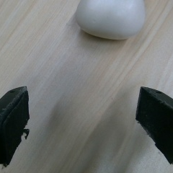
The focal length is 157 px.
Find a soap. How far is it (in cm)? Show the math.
Position in the image: (110, 18)
Edge pixels: (76, 19), (144, 19)
Span in the image = 144 - 76 = 68 px
Actual span ≈ 4.9 cm
Depth = focal length * actual span / span in the image = 157 * 4.9 / 68 = 11.3 cm
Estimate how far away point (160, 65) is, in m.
0.124
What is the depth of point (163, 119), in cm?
7.4
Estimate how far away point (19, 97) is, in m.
0.083
